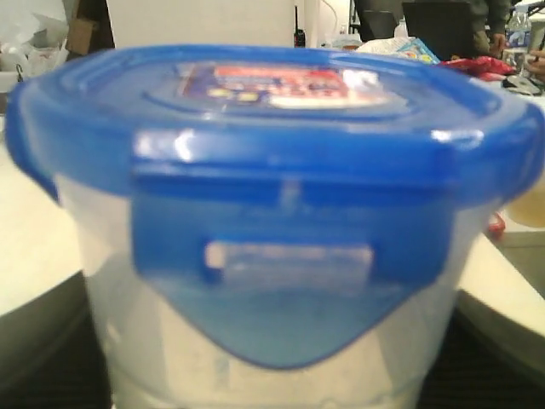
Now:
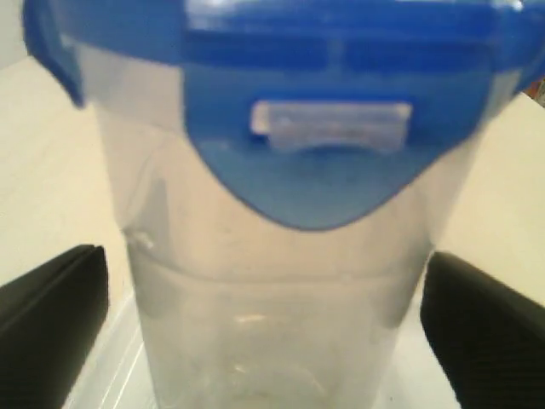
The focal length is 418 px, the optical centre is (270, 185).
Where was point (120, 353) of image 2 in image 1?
out of view
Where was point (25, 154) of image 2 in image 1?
out of view
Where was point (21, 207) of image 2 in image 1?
out of view
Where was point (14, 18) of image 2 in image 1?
out of view
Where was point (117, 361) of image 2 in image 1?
out of view
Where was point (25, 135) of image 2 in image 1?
out of view
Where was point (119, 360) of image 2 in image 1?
out of view
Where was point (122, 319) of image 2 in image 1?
out of view
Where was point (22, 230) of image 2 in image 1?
out of view
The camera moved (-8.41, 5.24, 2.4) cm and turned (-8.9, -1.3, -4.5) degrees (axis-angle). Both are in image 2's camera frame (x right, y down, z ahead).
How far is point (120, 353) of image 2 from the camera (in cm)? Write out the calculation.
Same point in image 1: out of view, so can't triangulate
Depth ≈ 19.9 cm
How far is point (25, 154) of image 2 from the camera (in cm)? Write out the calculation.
Same point in image 1: out of view, so can't triangulate
Depth ≈ 35.7 cm
